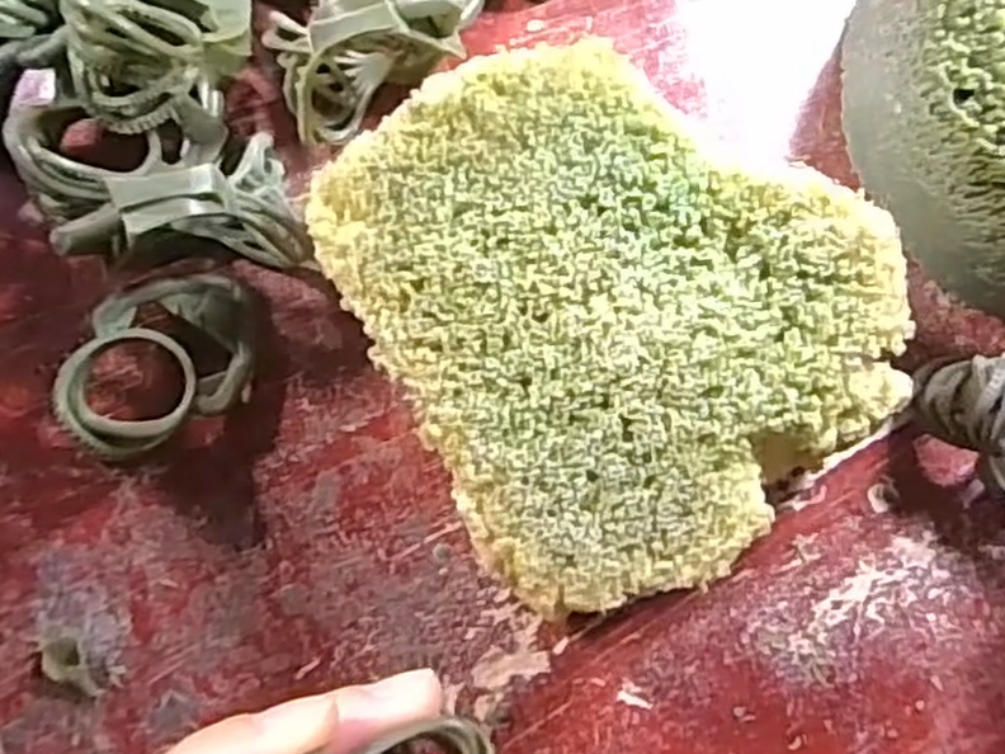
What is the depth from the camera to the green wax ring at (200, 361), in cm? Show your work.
Edges: (58, 369), (255, 367)
Actual size parallel to the image plane ~ 3.8 cm
Size in the image = sqrt((255 - 58)**2 + (369 - 367)**2) = 197 px
Focal length ~ 870 px
Depth = focal length * actual size / size in the image = 870 * 3.8 / 197 = 16.8 cm
